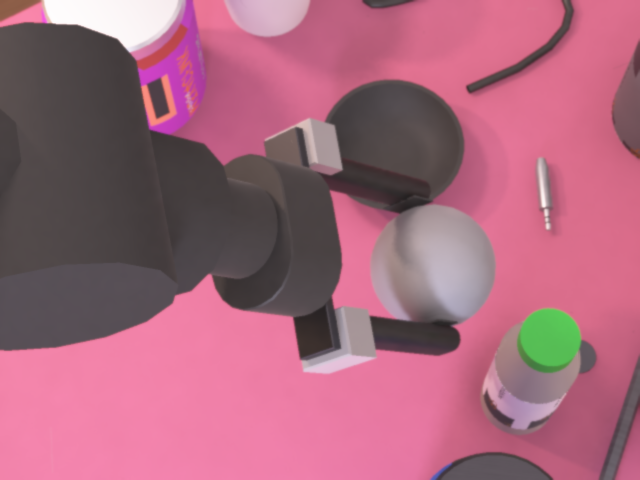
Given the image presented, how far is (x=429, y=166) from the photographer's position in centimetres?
83.1

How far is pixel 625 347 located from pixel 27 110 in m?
0.440

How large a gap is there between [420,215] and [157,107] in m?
0.193

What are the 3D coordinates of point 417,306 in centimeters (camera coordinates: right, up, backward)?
(5.0, -3.4, -69.0)

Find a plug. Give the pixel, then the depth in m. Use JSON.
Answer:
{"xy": [544, 190], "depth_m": 0.821}

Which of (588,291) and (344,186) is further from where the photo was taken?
(588,291)

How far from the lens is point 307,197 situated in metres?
0.603

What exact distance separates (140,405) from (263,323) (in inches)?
3.42

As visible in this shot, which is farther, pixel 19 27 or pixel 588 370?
pixel 588 370

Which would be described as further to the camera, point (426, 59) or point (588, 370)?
point (426, 59)

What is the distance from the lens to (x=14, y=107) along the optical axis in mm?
477

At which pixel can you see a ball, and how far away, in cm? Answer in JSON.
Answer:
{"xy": [433, 265], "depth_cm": 68.2}

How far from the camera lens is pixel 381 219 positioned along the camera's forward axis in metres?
0.824

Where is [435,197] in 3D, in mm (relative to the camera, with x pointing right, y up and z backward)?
(69, 25, -804)

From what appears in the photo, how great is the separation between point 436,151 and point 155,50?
191 mm

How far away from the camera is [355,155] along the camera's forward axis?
83.5 centimetres

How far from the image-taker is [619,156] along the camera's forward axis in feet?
2.751

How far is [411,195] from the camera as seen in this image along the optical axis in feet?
2.318

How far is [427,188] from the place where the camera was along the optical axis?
71.6 centimetres
